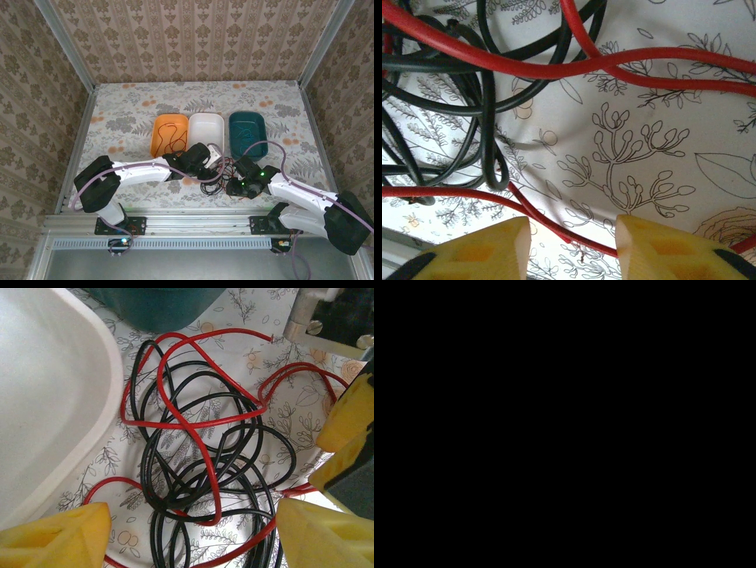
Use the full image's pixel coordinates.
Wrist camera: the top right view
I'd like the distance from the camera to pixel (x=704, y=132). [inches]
3.1 in

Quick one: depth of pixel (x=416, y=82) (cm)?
11.3 cm

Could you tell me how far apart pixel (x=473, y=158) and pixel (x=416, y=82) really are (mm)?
48 mm

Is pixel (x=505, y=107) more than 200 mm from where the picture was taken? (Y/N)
N

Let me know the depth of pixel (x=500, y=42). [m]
0.091 m

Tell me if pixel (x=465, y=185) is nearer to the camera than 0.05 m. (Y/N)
N

